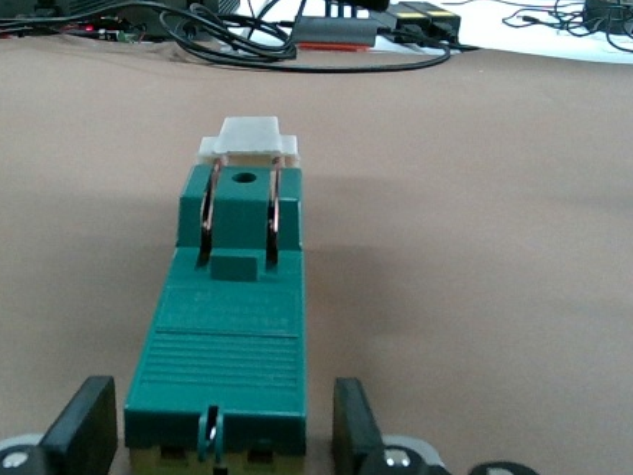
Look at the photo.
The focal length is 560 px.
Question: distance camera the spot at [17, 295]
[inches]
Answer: It's about 8.1 in away.

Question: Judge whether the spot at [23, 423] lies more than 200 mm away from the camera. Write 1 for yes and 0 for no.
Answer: 0

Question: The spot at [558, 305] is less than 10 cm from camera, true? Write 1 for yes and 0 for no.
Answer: 0

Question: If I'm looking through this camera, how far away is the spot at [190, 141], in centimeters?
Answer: The spot at [190, 141] sits about 35.1 cm away.

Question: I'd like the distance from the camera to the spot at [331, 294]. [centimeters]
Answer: Approximately 22.0 cm.

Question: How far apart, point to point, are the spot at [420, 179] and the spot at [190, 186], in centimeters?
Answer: It's about 16.6 cm.

